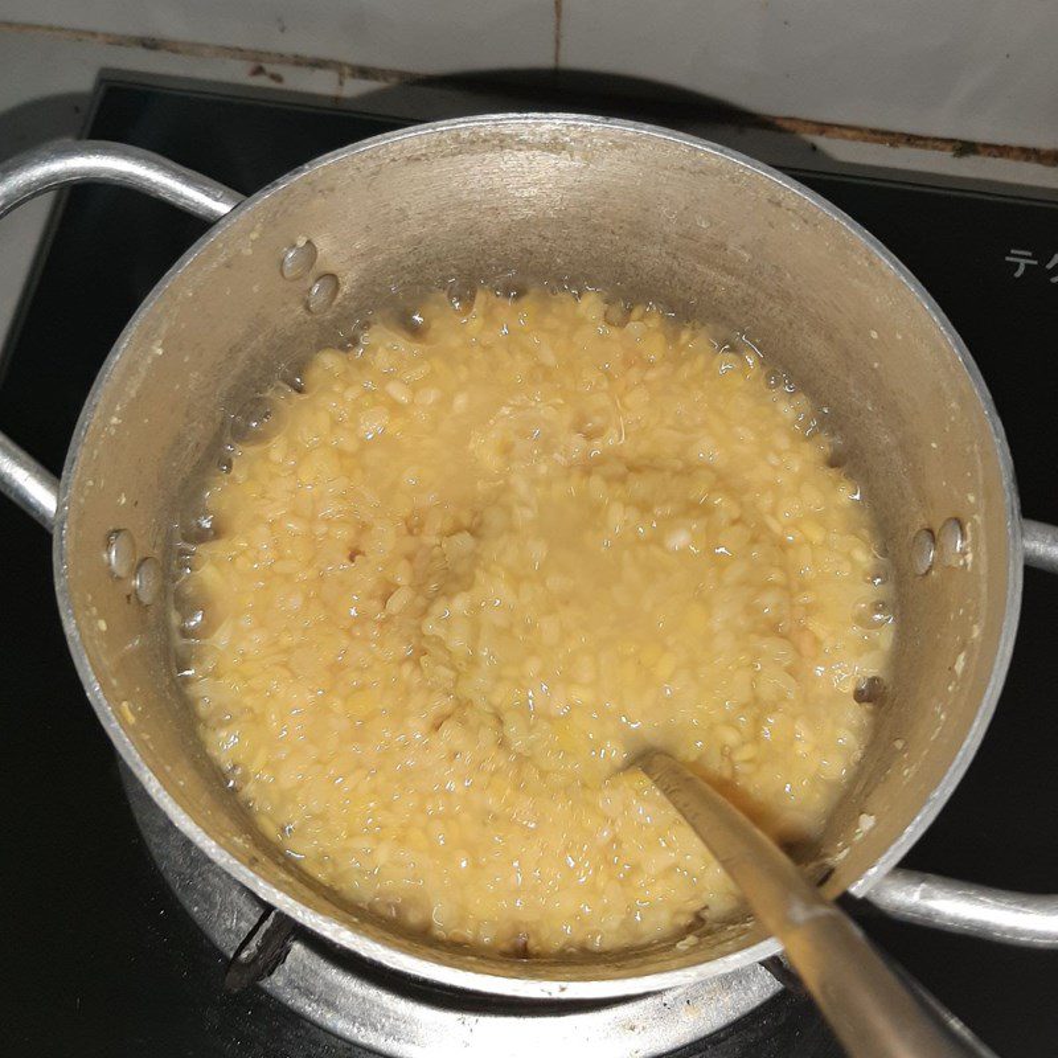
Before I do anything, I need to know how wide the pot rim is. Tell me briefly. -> I'd estimate 195 mm.
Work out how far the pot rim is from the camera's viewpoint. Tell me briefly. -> About 315 mm.
